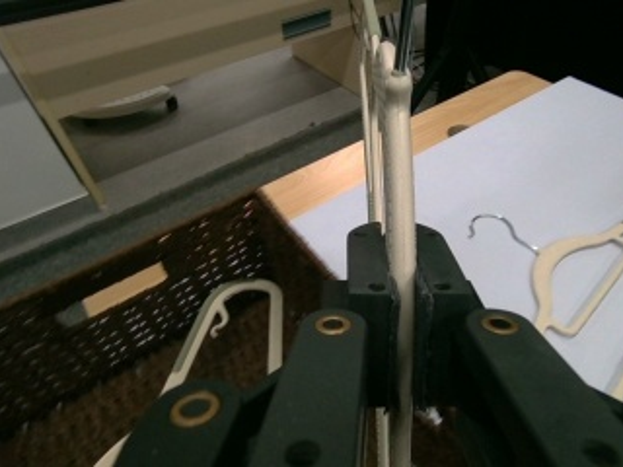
Which of the two, point 47,269 or point 328,232, is further from the camera? Point 47,269.
What's the distance to point 111,201 from the camera position? 4.9 ft.
Compute the depth of point 304,133 in camera coordinates. 5.6 ft.
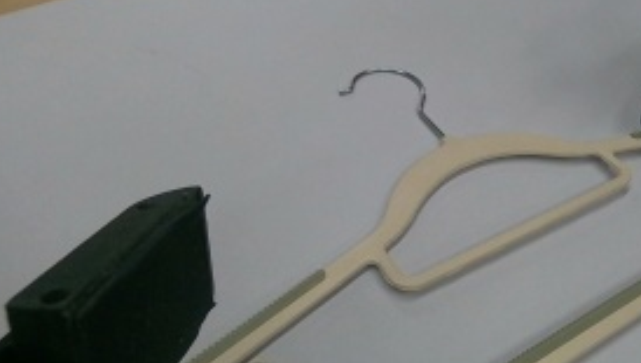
Which of the two, point 260,340 or point 263,183, is further from the camera? Point 263,183.
What's the distance to point 588,263 from the camera position? 0.7 ft.
Compute the depth of point 478,293 in camera coordinates. 0.7 ft.
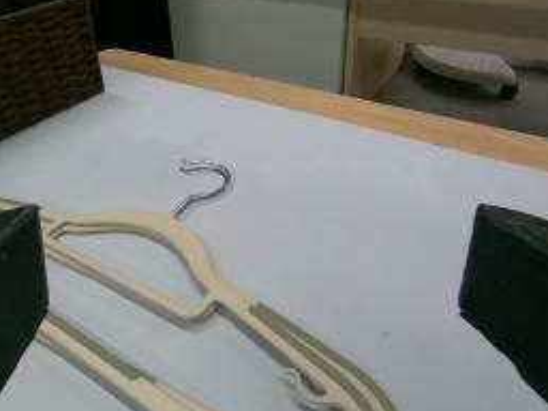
Which of the two, point 529,26 or point 320,150, is further from the camera? Point 529,26.
What's the distance to point 435,50 from the camera position? 6.3 ft.
Compute the depth of point 311,155 in camera coordinates. 1.4 ft.
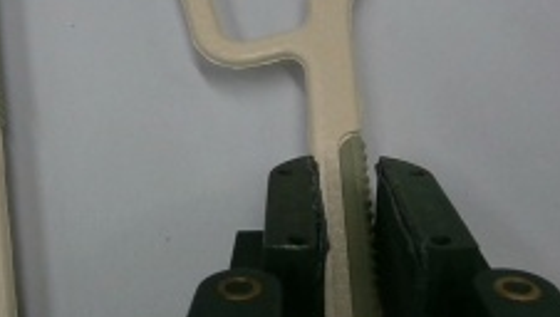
Which of the two, point 333,226 or point 58,204, is further from the camera? Point 58,204.
What's the distance to point 519,6 from the camera position? 0.4 ft.
Compute the depth of point 375,241 in camera coordinates. 0.3 ft.
